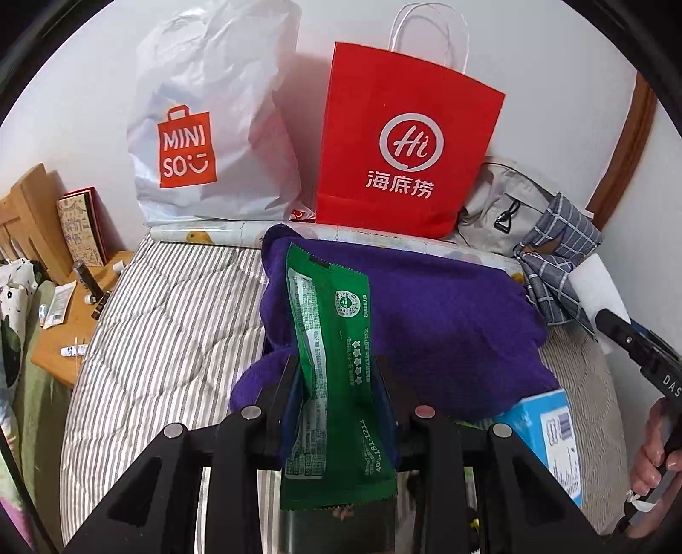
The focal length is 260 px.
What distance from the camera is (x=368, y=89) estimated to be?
23.3 centimetres

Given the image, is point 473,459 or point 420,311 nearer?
point 473,459

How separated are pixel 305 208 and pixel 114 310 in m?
0.321

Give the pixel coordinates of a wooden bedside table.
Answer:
(77, 324)

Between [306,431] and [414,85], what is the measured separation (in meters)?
0.344

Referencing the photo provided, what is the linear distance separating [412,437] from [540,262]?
0.409 m

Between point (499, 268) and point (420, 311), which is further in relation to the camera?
point (499, 268)

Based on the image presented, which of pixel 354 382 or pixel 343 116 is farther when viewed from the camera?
pixel 343 116

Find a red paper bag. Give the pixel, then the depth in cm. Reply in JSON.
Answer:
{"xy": [405, 141], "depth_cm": 28.3}

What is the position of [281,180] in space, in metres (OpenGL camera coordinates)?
(-0.074, 0.155, -0.320)

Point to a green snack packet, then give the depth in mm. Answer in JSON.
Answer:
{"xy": [333, 375], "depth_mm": 102}

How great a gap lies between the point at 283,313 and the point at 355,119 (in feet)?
0.799

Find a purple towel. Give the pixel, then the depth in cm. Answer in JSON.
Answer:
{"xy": [448, 324], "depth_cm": 30.3}

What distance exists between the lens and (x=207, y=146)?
23.2 cm

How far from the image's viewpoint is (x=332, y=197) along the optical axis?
14.15 inches

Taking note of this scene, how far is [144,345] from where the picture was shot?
23.3 cm

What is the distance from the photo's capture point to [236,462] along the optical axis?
53 mm

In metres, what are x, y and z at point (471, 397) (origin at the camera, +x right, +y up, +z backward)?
(0.141, -0.107, -0.235)

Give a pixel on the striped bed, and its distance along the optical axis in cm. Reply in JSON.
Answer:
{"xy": [171, 341], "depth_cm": 24.5}

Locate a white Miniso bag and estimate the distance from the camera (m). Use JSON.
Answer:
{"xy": [205, 128], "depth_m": 0.217}

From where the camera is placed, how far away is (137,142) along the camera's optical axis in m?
0.229

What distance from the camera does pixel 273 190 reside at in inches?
12.57

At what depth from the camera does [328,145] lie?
0.297m
